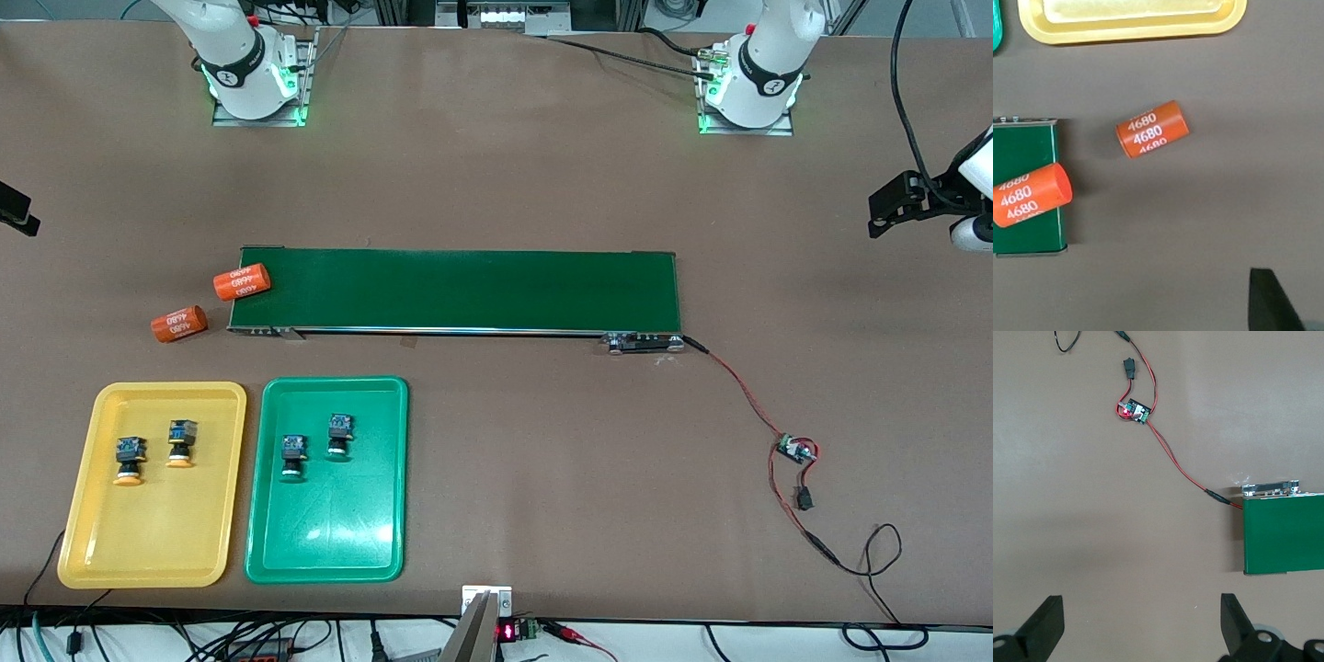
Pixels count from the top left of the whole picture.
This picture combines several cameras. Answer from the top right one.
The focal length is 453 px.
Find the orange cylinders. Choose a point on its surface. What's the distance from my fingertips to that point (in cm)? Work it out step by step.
Where the fingertips would meet: at (1121, 279), depth ≈ 16.4 cm
Orange cylinders: at (1029, 196), depth ≈ 48.8 cm
Forward = object depth − fingertip depth = 48.8 − 16.4 = 32.4 cm
Right of the fingertips ≈ -12.0 cm
Down from the fingertips ≈ 2.8 cm
Distance = √(forward² + right² + down²) = √(32.4² + (-12.0)² + 2.8²) = 34.7 cm
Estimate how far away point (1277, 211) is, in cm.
58.8
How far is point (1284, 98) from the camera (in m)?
0.564
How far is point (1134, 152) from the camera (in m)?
0.542
